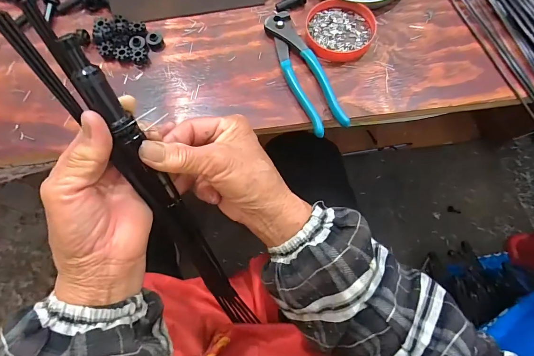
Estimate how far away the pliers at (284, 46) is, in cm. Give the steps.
Edge pixels: (283, 10), (343, 126)
Real size across the line of sight ≈ 14.7 cm
Size in the image = √((343 − 283)² + (126 − 10)²) = 131 px
Focal length ≈ 320 px
Depth = focal length × real size / size in the image = 320 × 14.7 / 131 = 35.9 cm
